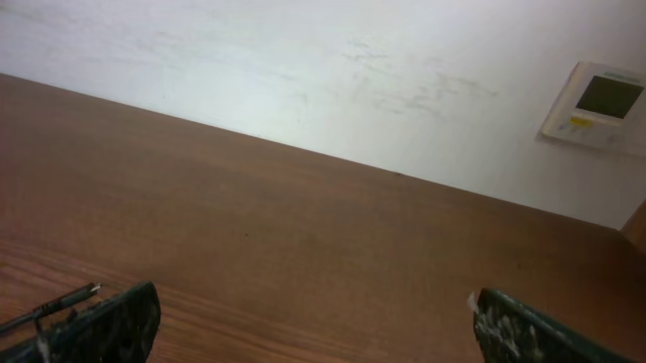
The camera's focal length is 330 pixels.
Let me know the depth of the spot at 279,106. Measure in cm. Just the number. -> 60.7
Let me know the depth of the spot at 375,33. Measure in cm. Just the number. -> 53.5
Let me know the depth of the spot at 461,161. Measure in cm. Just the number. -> 61.2
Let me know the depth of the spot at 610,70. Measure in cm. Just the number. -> 50.8
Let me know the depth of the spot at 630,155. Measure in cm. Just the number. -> 56.8
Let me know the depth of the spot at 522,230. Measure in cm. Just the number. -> 54.1
